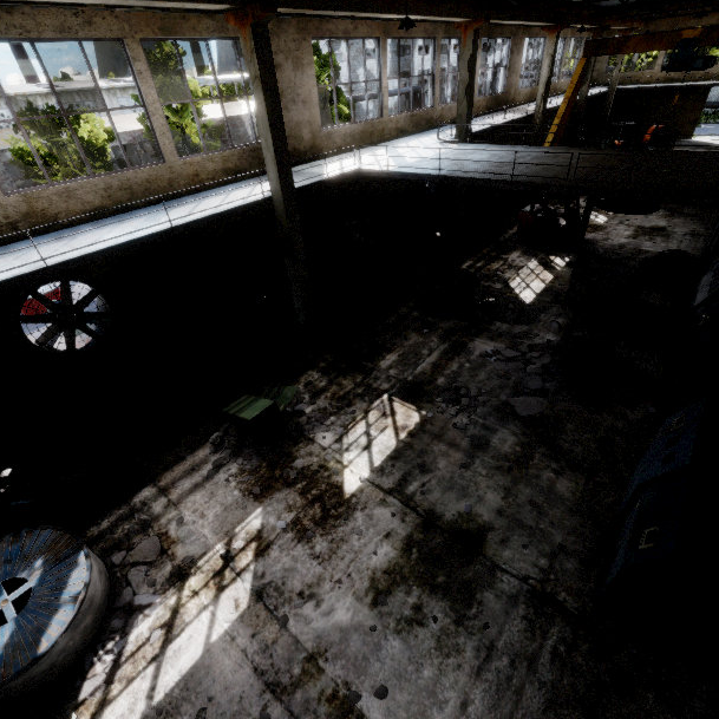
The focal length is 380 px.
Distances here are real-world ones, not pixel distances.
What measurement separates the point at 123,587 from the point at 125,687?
4.85 ft

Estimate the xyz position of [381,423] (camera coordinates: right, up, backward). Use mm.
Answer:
(527, -1494, -8800)

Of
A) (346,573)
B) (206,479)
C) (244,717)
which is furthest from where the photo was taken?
(206,479)

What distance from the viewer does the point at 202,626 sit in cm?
574

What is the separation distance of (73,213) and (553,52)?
2333cm

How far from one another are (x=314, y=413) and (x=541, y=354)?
615 cm

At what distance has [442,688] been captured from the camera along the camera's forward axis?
4.94 meters

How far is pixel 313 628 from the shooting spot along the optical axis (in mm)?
5601

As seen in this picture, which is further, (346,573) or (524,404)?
(524,404)

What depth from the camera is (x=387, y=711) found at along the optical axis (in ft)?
15.8

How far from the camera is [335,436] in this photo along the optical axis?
8583mm

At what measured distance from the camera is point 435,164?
12003 millimetres

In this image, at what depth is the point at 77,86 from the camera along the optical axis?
41.3 meters

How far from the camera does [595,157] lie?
36.3 feet

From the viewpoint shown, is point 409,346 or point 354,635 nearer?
point 354,635

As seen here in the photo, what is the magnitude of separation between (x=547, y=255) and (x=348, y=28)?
11176 millimetres

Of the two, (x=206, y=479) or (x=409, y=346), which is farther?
(x=409, y=346)

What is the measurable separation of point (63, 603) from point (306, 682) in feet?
11.6

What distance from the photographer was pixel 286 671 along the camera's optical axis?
5222 millimetres

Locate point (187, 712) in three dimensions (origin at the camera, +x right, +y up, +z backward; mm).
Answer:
(-2261, -4640, -4954)

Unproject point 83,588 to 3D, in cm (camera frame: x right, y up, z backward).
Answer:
(-395, -328, -540)

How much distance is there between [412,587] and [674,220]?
2078 cm

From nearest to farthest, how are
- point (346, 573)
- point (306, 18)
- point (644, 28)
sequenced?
1. point (346, 573)
2. point (306, 18)
3. point (644, 28)
